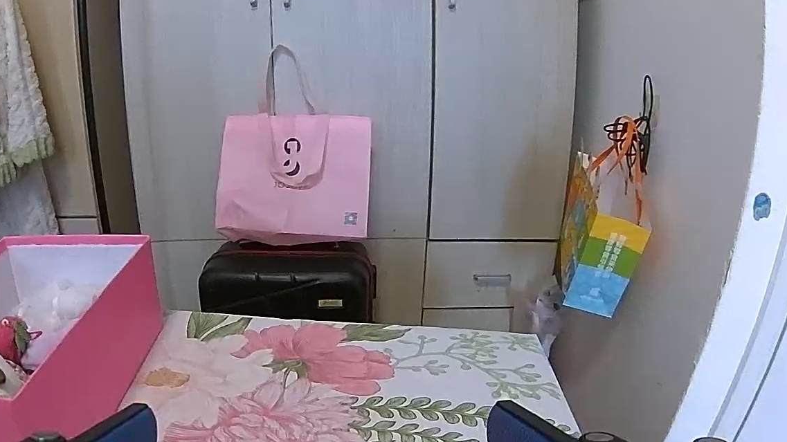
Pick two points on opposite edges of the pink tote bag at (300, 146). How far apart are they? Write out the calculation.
Actual span ≈ 30.9 cm
Edges: (223, 142), (370, 150)
Apparent span = √((370 − 223)² + (150 − 142)²) = 147 px
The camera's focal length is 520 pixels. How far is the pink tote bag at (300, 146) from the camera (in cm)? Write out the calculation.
Depth = focal length × actual span ÷ apparent span = 520 × 30.9 ÷ 147 = 109.3 cm
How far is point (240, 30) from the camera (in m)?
1.005
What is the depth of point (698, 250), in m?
0.594
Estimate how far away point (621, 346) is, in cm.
84.1
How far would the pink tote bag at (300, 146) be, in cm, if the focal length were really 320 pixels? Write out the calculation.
Depth = focal length × actual span ÷ apparent span = 320 × 30.9 ÷ 147 = 67.3 cm
